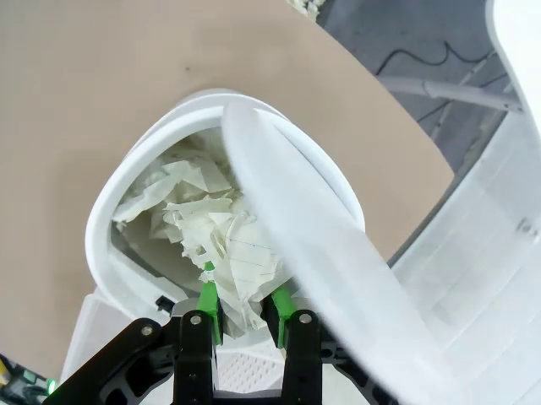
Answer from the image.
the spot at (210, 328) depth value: 99 millimeters.
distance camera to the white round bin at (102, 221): 125 millimeters.
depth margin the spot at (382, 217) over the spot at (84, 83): 118 millimeters.
